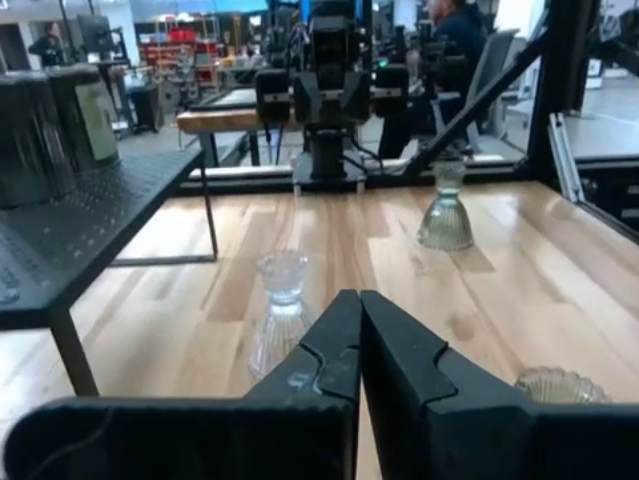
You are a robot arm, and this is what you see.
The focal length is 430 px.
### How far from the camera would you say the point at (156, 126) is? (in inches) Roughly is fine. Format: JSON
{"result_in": 145}

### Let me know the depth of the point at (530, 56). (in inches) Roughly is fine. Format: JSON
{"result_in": 26}

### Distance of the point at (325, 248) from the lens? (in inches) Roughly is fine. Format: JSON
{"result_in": 22}

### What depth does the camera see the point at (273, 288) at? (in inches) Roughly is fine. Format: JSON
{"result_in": 13}

